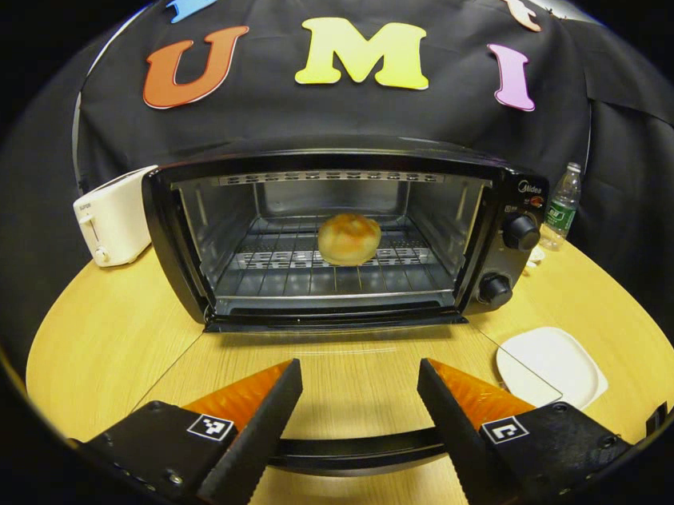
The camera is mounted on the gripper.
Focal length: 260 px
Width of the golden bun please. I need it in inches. 2.5
